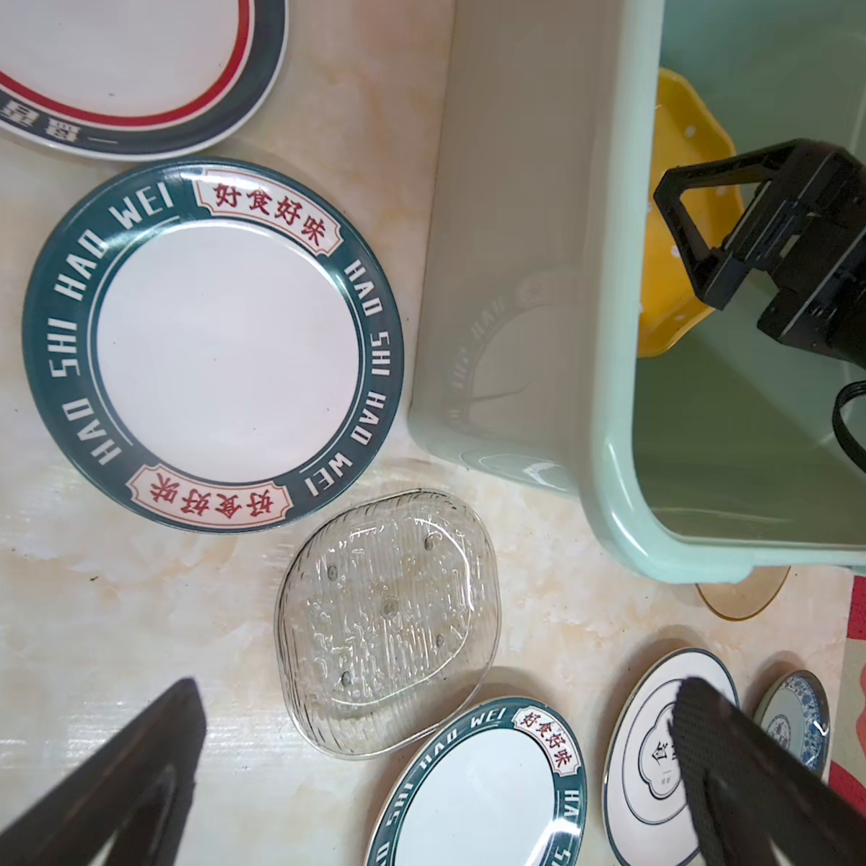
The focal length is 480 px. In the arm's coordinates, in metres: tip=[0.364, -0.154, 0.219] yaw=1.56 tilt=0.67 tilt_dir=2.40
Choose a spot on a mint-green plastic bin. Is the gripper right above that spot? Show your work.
Mint-green plastic bin: at (578, 419)
Going straight down, the gripper lands at: (270, 529)
Offset right in the image ≈ 0.061 m
Offset up in the image ≈ 0.053 m
Image right, in the arm's axes = (cos(yaw), sin(yaw)) = (cos(1.56), sin(1.56)) = (0.011, 1.000)
Image up, in the arm's axes = (-sin(yaw), cos(yaw)) = (-1.000, 0.011)
Move = offset right * image right + offset up * image up = 0.061 * (0.011, 1.000) + 0.053 * (-1.000, 0.011) = (-0.052, 0.062) m
New position = tip + move = (0.364, -0.154) + (-0.052, 0.062) = (0.312, -0.092) m
Distance to move = sqrt((-0.052)^2 + 0.062^2) = 0.081 m
Lined up (within 0.02 m)? 0.081 >= 0.02, so no
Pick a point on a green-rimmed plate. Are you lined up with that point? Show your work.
Green-rimmed plate: at (486, 801)
Going straight down, the gripper lands at: (270, 529)
Offset right in the image ≈ 0.154 m
Offset up in the image ≈ -0.201 m
Image right, in the arm's axes = (cos(yaw), sin(yaw)) = (cos(1.56), sin(1.56)) = (0.011, 1.000)
Image up, in the arm's axes = (-sin(yaw), cos(yaw)) = (-1.000, 0.011)
Move = offset right * image right + offset up * image up = 0.154 * (0.011, 1.000) + (-0.201) * (-1.000, 0.011) = (0.203, 0.152) m
New position = tip + move = (0.364, -0.154) + (0.203, 0.152) = (0.567, -0.002) m
Distance to move = sqrt(0.203^2 + 0.152^2) = 0.254 m
Lined up (within 0.02 m)? 0.254 >= 0.02, so no
